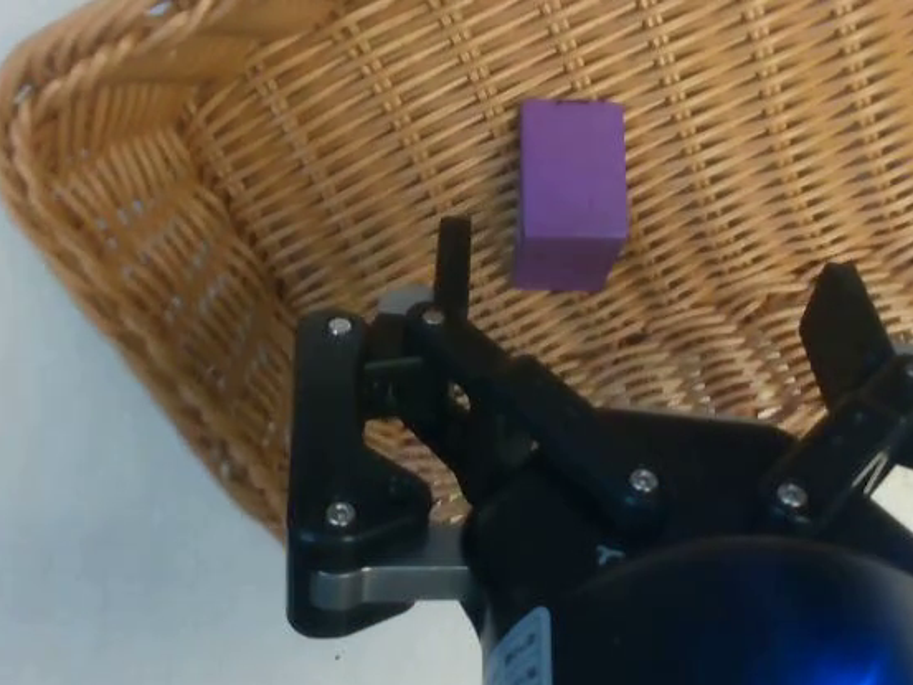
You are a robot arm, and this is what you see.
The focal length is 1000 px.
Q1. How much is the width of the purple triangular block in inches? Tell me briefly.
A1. My estimate is 1.2 inches.

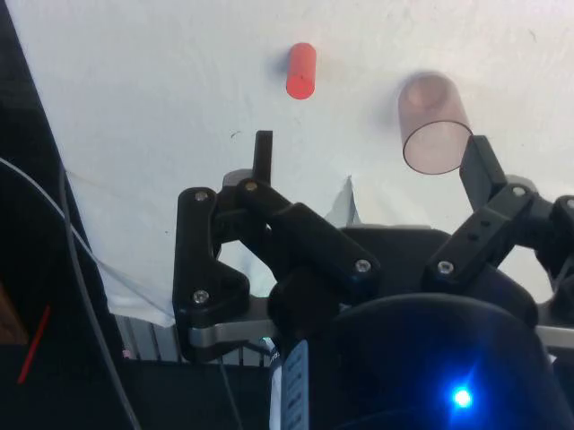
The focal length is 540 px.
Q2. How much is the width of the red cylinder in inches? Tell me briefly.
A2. My estimate is 1.1 inches.

